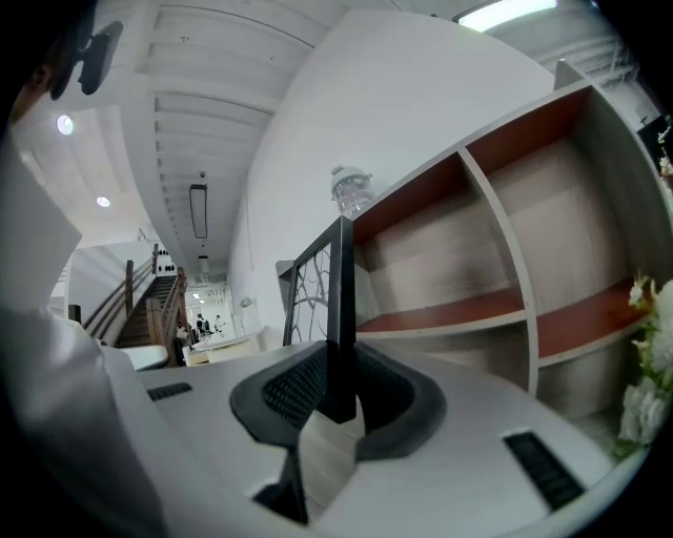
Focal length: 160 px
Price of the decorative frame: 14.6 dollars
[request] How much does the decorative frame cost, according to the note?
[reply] The decorative frame costs 14.6 dollars.
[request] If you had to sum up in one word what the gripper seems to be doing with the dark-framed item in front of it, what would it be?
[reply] Grasping
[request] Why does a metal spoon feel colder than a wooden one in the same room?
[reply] Metal conducts heat away from your hand faster than wood does, so it feels colder.
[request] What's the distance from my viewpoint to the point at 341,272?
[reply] 0.122 metres
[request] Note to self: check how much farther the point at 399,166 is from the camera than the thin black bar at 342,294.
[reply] 0.177 metres
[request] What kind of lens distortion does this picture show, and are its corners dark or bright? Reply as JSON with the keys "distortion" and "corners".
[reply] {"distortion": "fisheye", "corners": "dark"}
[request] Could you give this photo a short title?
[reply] Wide view beside empty shelves
